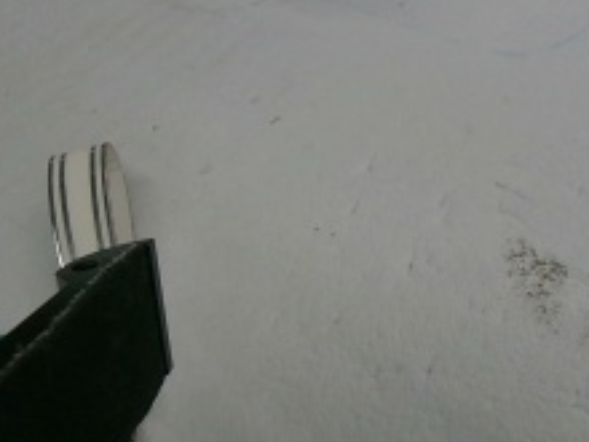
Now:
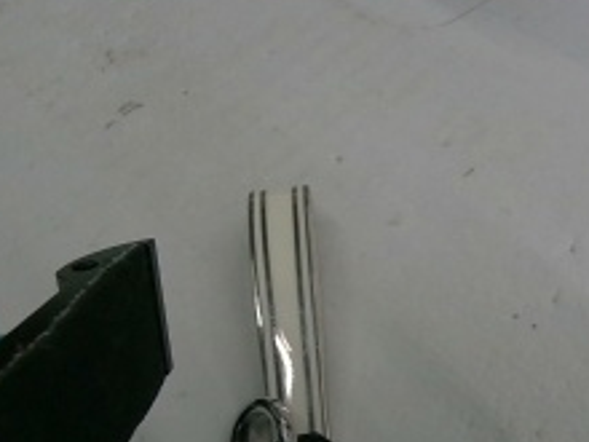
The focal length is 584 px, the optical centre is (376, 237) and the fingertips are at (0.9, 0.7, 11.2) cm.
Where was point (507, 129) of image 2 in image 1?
[311, 80]
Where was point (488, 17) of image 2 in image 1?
out of view
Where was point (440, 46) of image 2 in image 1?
[250, 22]
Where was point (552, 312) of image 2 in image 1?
[350, 220]
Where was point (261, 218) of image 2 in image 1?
[59, 176]
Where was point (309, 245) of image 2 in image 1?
[106, 191]
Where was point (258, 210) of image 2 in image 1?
[57, 170]
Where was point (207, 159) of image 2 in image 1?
[26, 146]
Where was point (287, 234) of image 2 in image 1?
[85, 185]
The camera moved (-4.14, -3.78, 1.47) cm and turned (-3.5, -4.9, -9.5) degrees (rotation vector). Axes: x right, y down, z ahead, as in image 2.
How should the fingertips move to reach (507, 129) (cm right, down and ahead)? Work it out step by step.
Same point in image 1: (311, 80)
Lens distortion: small
Corrected for the turn = (311, 80) rotated by (3.5, 4.9, 9.5) degrees = (390, 37)
Parallax in x = 390 - 507 = -117 px
Pixels from centre = 390 - 376 = 14 px
Depth = (focal length * move right - pixels from centre * move ahead) / parallax = (584 * (-4.14) - 14 * 1.47) / (-117) = (-2417.76 - 20.58) / (-117) = -2438.34 / (-117) = 20.8 cm
Right of the camera = (x - centre x) * depth / focal length = (507 - 376) * 20.8 / 584 = 4.7 cm
Down from the camera = (y - centre y) * depth / focal length = (129 - 237) * 20.8 / 584 = -3.8 cm
From the fingertips = (right, down, depth) - fingertips = (4.7, -3.8, 20.8) - (0.9, 0.7, 11.2) = (3.8, -4.5, 9.6) cm
Between the fingers? no
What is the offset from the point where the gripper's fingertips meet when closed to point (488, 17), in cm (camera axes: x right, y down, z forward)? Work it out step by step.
Same point in image 1: out of view, so can't triangulate
Depth: about 24.4 cm
Right of the camera = (x - centre x) * depth / focal length = (488 - 376) * 24.4 / 584 = 4.7 cm
Down from the camera = (y - centre y) * depth / focal length = (17 - 237) * 24.4 / 584 = -9.2 cm
From the fingertips = (right, down, depth) - fingertips = (4.7, -9.2, 24.4) - (0.9, 0.7, 11.2) = (3.8, -9.9, 13.2) cm
Between the fingers? no
